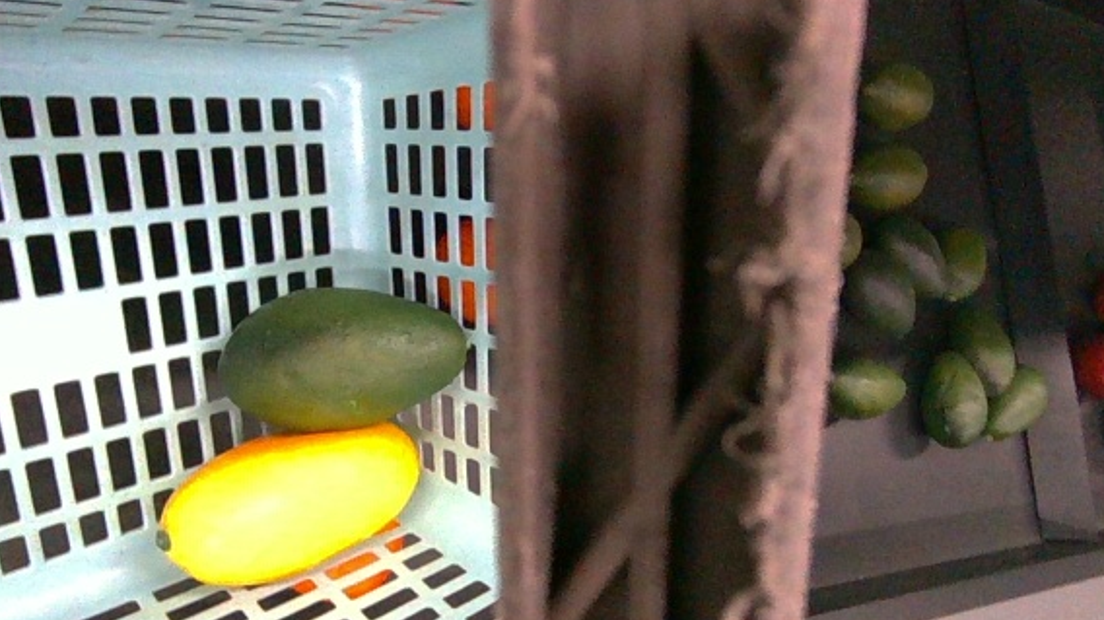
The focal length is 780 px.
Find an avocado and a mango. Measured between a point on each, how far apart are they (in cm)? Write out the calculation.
Avocado: pixel (345, 358), depth ~ 28.1 cm
Mango: pixel (294, 500), depth ~ 28.6 cm
Gap across the image ~ 5.6 cm
Depth gap = 28.6 - 28.1 = 0.5 cm
Total distance = sqrt(gap across the image**2 + depth gap**2) = sqrt(5.6**2 + 0.5**2) = 5.6 cm
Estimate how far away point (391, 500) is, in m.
0.309
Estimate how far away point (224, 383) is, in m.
0.295
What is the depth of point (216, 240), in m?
0.299
